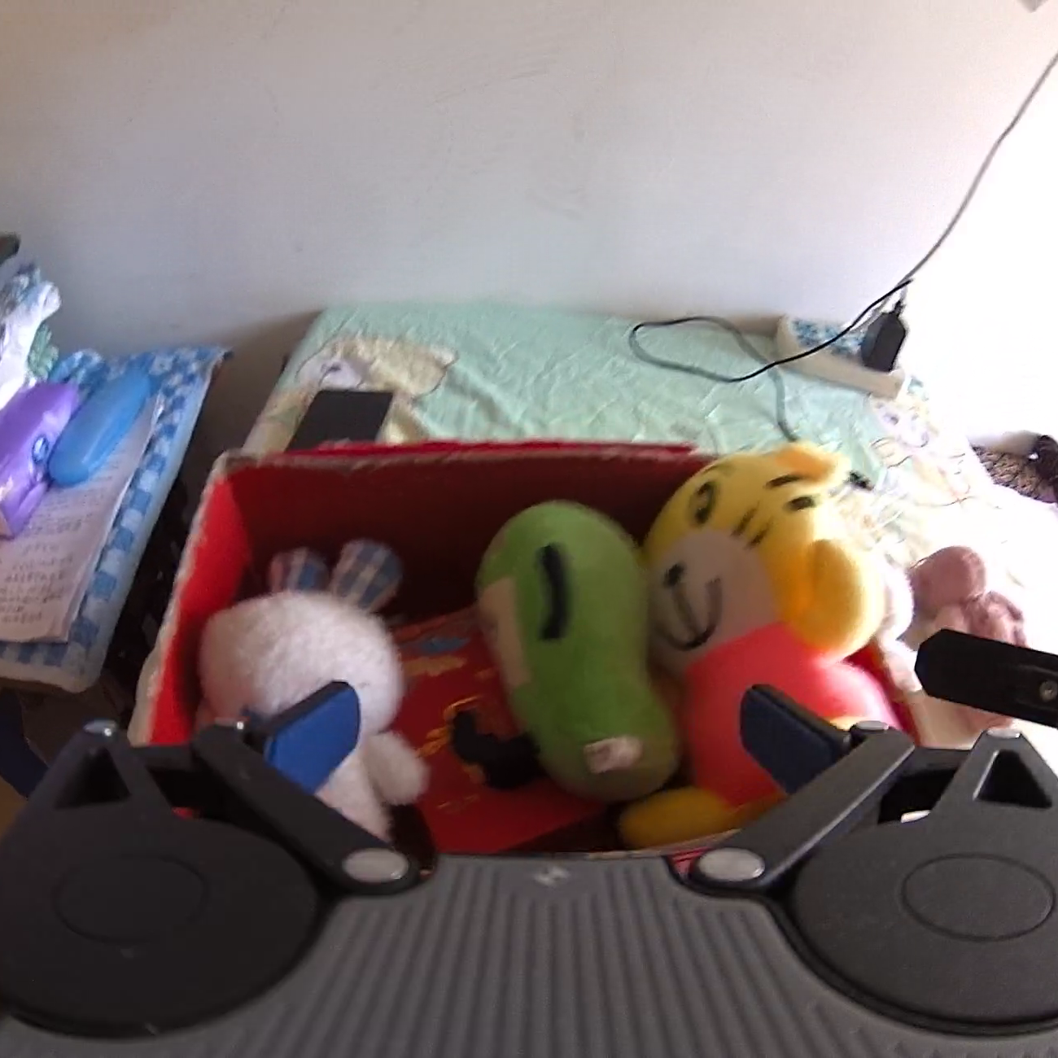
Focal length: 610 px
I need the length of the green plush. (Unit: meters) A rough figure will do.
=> 0.13
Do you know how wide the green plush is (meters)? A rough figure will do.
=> 0.06
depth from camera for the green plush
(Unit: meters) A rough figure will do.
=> 0.22
